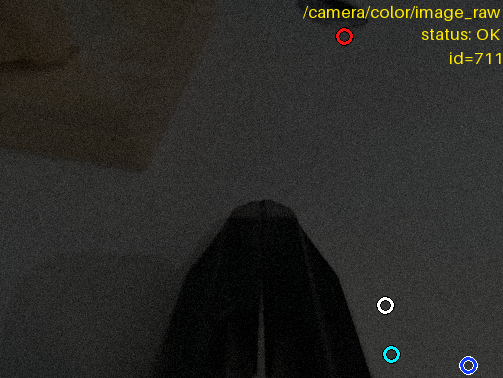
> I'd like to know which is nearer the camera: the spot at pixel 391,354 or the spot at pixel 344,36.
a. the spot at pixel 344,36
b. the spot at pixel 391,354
b
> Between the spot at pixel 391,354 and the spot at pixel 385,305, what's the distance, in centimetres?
1.5 cm
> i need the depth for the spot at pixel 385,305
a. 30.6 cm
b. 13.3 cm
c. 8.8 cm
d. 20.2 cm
c
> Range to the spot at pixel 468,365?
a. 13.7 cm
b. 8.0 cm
b
